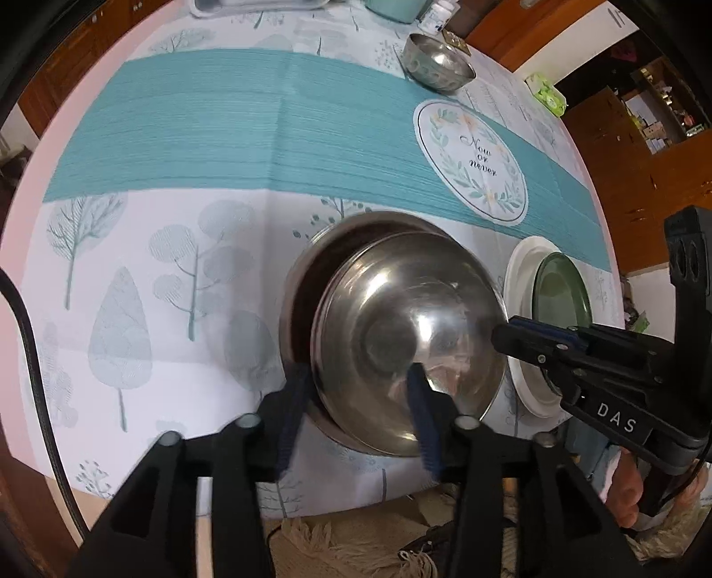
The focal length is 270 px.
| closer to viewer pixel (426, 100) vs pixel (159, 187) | Pixel (159, 187) |
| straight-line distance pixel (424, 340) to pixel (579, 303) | 305 millimetres |
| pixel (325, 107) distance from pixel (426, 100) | 157 millimetres |
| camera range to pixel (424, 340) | 146 millimetres |
